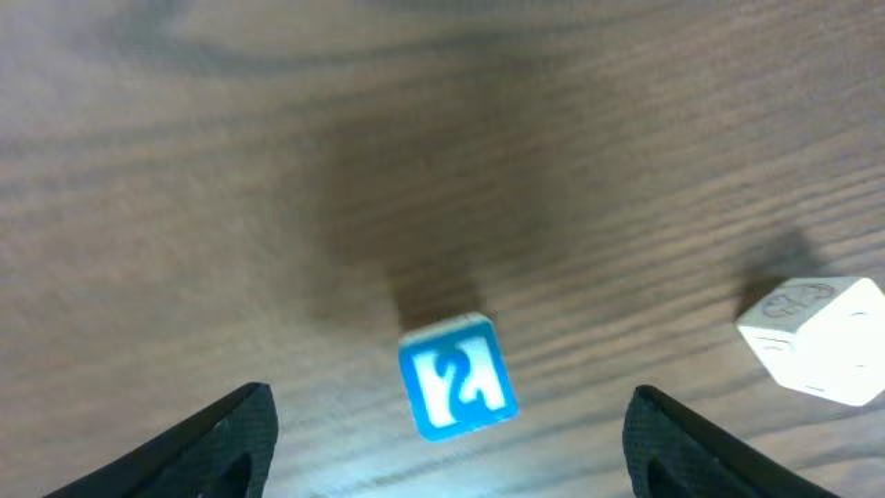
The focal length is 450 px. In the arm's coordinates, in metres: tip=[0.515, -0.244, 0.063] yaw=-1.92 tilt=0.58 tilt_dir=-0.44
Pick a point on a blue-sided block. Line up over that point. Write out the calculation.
Blue-sided block: pixel (462, 396)
Where the gripper would land: (435, 380)
Gap right in the image ≈ 0.008 m
Gap up in the image ≈ -0.005 m
Image right, in the arm's axes = (cos(yaw), sin(yaw)) = (cos(-1.92), sin(-1.92)) = (-0.342, -0.940)
Image up, in the arm's axes = (-sin(yaw), cos(yaw)) = (0.940, -0.342)
Move = gap right × image right + gap up × image up = 0.008 × (-0.342, -0.940) + (-0.005) × (0.940, -0.342) = (-0.007, -0.006) m
New position = tip + move = (0.515, -0.244) + (-0.007, -0.006) = (0.508, -0.250) m
Distance to move = √((-0.007)² + (-0.006)²) = 0.009 m
Lined up to begin with (within 0.02 m)? 0.009 < 0.02, so yes
